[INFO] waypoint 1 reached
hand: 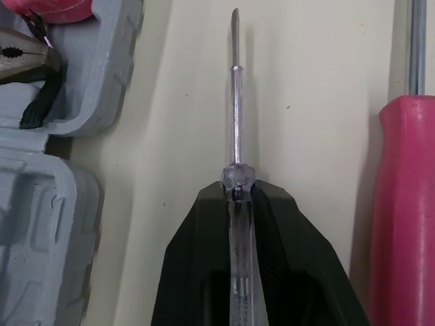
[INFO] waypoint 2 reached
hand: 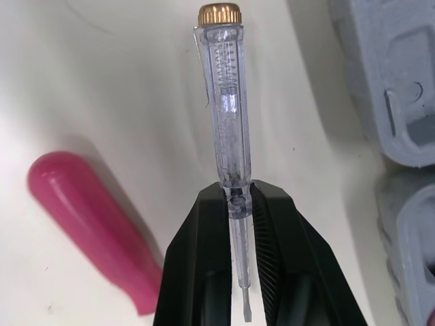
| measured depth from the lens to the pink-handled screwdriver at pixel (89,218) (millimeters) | 101 |
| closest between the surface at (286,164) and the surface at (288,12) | surface at (288,12) |
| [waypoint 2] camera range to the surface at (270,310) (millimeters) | 72 |
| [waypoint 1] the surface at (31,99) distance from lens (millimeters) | 103 |
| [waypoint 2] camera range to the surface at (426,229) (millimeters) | 113 |
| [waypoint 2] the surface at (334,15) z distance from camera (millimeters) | 83 |
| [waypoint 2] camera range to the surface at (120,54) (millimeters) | 94 |
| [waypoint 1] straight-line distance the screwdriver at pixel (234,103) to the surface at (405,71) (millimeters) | 68 |
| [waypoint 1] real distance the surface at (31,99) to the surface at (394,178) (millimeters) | 135 |
